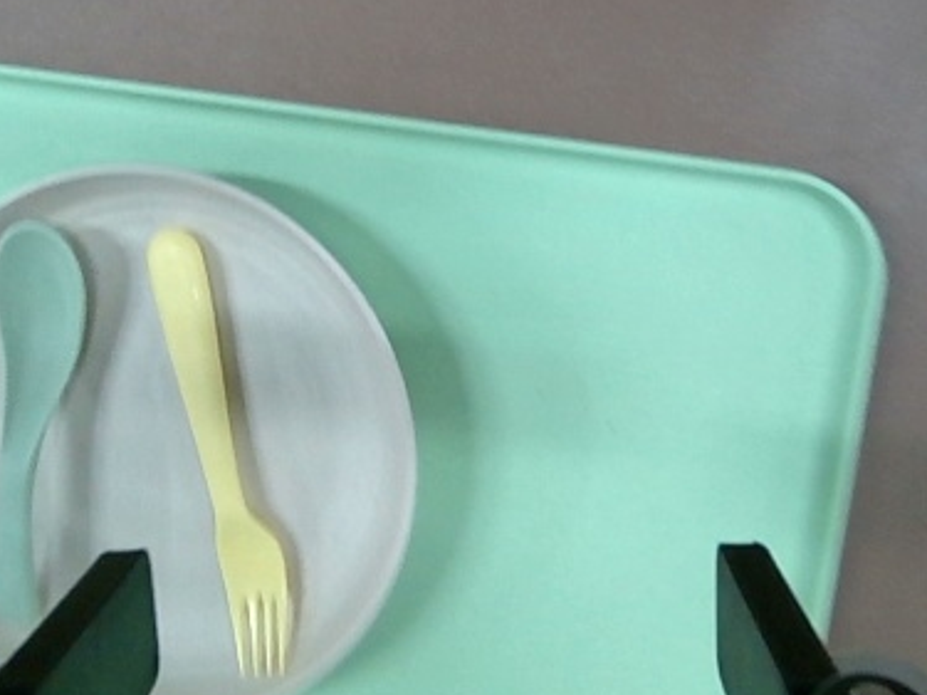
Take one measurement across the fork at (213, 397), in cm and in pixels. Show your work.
Actual size ~ 16.4 cm
Edges: (175, 229), (276, 675)
Size in pixels = sqrt((276 - 175)**2 + (675 - 229)**2) = 457 px
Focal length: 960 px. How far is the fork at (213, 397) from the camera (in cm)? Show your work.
Distance from the camera = focal length * actual size / size in pixels = 960 * 16.4 / 457 = 34.5 cm
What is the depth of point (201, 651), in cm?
35.0
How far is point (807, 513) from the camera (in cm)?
32.4
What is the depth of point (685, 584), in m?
0.331
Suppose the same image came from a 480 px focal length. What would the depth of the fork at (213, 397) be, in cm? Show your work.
Distance from the camera = focal length * actual size / size in pixels = 480 * 16.4 / 457 = 17.2 cm
